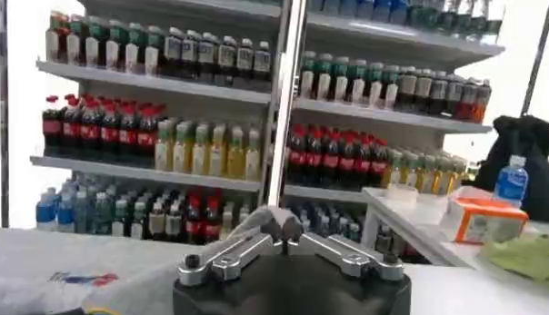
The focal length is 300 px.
Prompt: Need the closer of point <54, 231> and point <510, 114> to the camera.
Response: point <54, 231>

Prompt: What's the distance to point <429, 39> from the camera position?
Response: 1.28 metres

Prompt: What's the range from the camera to point <366, 149>?
Response: 1.29 metres

Prompt: Is point <114, 269> set back farther from the camera than point <244, 167>?
Response: no

